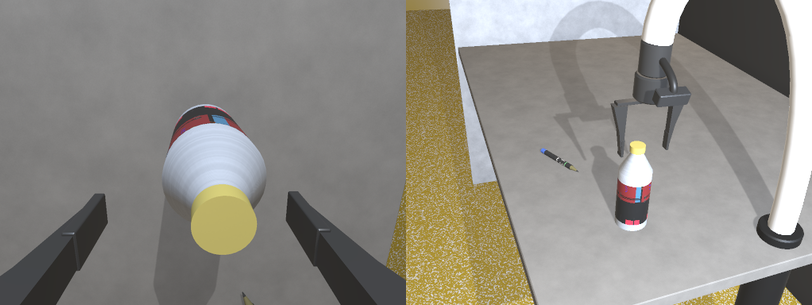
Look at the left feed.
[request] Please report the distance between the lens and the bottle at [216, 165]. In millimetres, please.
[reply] 151
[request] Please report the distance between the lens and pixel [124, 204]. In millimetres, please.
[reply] 322
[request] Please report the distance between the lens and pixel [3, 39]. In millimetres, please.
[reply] 269
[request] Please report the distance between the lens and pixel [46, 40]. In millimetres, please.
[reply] 271
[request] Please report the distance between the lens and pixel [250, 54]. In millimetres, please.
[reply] 282
